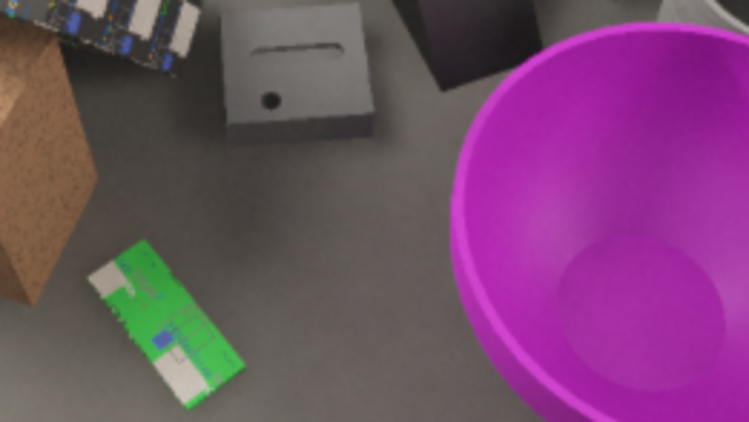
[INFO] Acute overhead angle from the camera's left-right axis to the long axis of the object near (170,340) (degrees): 50°
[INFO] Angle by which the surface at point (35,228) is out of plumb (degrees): 0°
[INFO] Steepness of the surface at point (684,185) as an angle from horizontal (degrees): 42°
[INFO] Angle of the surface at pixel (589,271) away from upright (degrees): 90°
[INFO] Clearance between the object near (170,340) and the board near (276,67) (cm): 5.4 centimetres
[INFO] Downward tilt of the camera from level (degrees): 62°
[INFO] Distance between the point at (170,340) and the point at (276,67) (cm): 12.1 centimetres
